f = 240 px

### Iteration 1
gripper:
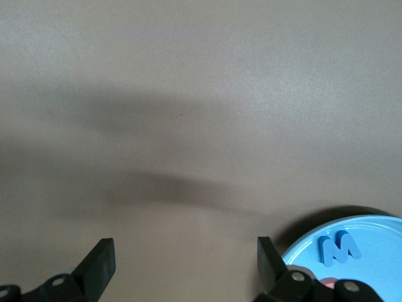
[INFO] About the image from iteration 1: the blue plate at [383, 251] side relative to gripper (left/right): right

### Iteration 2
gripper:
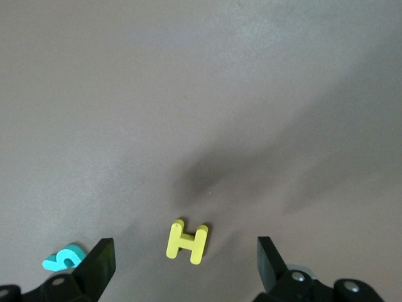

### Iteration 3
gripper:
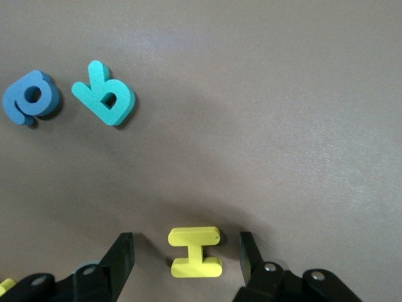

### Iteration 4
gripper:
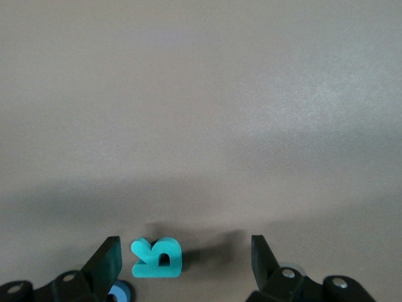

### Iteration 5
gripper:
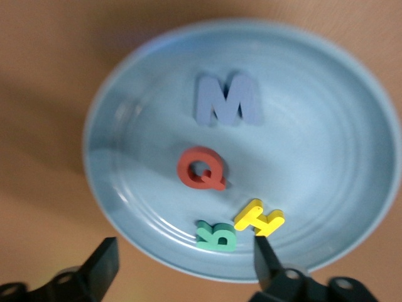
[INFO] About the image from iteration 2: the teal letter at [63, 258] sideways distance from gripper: left by 10.8 centimeters
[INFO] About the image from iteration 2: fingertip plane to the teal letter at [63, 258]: 4.0 centimeters
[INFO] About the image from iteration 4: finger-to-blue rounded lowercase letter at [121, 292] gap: 6.0 centimeters
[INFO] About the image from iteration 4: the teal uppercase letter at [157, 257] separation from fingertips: 2.4 centimeters
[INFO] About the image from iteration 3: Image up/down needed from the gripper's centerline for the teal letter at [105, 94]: up
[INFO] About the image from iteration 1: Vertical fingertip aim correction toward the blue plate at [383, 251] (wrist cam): down
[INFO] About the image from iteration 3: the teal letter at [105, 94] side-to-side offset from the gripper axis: left by 4.7 centimeters
